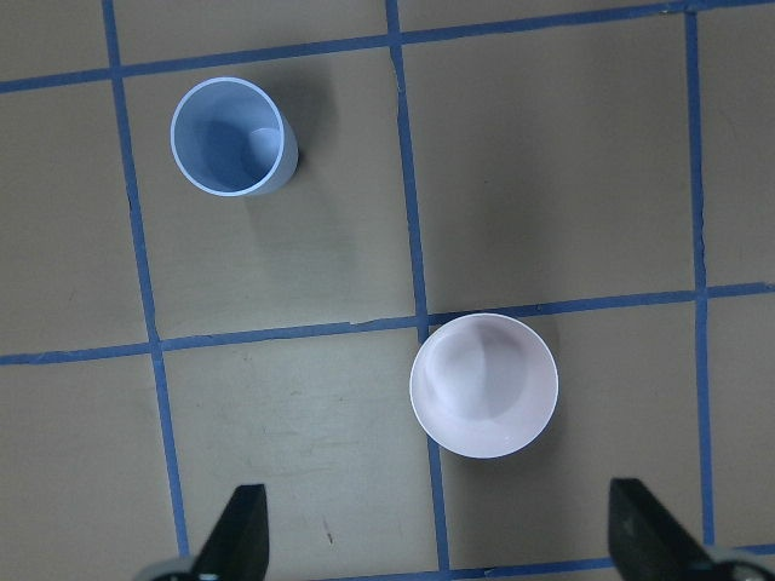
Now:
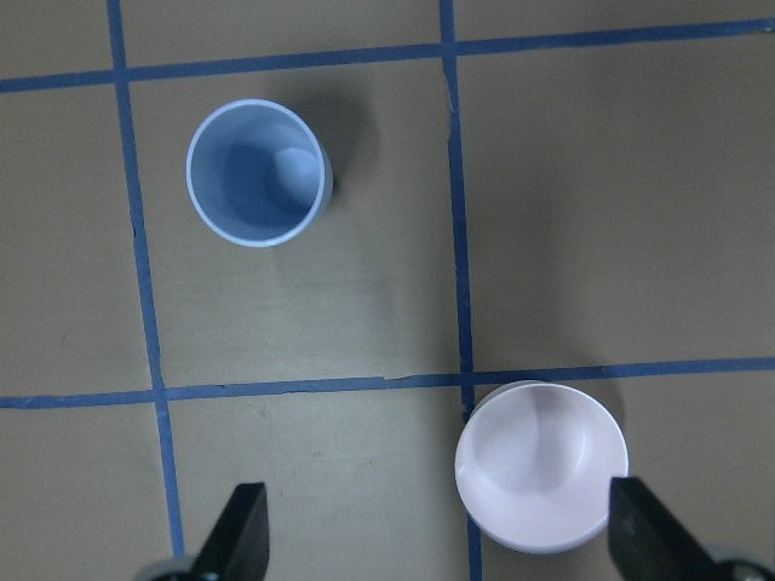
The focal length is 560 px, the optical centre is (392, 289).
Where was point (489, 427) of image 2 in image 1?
[443, 362]
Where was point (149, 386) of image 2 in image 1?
[146, 339]
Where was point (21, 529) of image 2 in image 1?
[34, 474]
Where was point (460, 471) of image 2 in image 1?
[418, 399]
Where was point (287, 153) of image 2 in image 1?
[259, 132]
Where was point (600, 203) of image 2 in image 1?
[527, 164]
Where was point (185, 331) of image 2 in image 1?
[177, 288]
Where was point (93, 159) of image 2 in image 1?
[94, 142]
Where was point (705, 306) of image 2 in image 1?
[622, 249]
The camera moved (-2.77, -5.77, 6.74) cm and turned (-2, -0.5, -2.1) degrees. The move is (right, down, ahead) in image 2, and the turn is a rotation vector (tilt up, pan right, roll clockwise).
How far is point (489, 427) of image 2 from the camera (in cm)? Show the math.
Same point in image 1: (443, 362)
Lens distortion: small
With the camera's turn undone = (443, 362) rotated by (2, 0.5, 2.1) degrees = (445, 344)
Disparity in y = 344 - 427 = -83 px
Pixels from centre = 344 - 289 = 55 px
Depth = (focal length * move down - pixels from centre * move ahead) / disparity = (560 * (-5.77) - 55 * 6.74) / (-83) = (-3231.2 - 370.7) / (-83) = -3601.9 / (-83) = 43.4 cm
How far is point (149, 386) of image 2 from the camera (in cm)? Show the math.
Same point in image 1: (146, 339)
Lens distortion: small
With the camera's turn undone = (146, 339) rotated by (2, 0.5, 2.1) degrees = (151, 310)
Disparity in y = 310 - 386 = -76 px
Pixels from centre = 310 - 289 = 21 px
Depth = (focal length * move down - pixels from centre * move ahead) / disparity = (560 * (-5.77) - 21 * 6.74) / (-76) = (-3231.2 - 141.54) / (-76) = -3372.74 / (-76) = 44.4 cm
